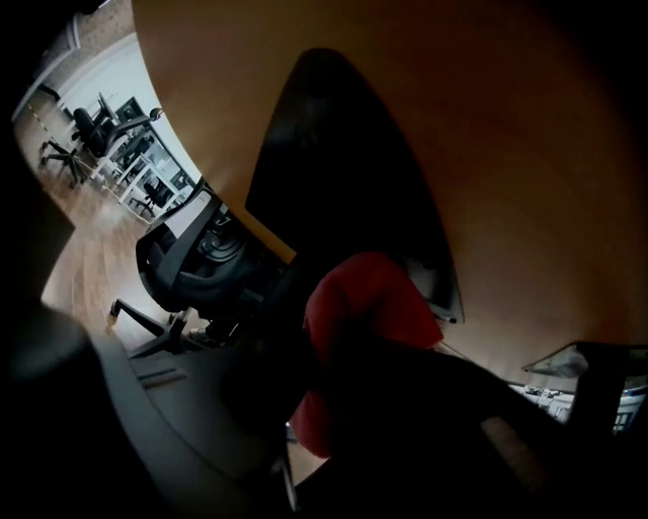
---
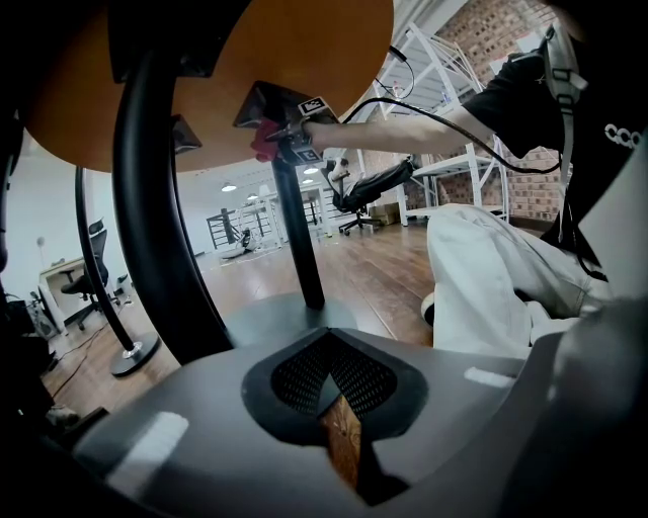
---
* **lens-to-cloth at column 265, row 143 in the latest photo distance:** 342 millimetres
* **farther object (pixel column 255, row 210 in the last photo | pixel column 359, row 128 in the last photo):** pixel column 255, row 210 in the last photo
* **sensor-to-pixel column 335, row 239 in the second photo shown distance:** 1882 millimetres
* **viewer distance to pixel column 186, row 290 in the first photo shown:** 309 millimetres
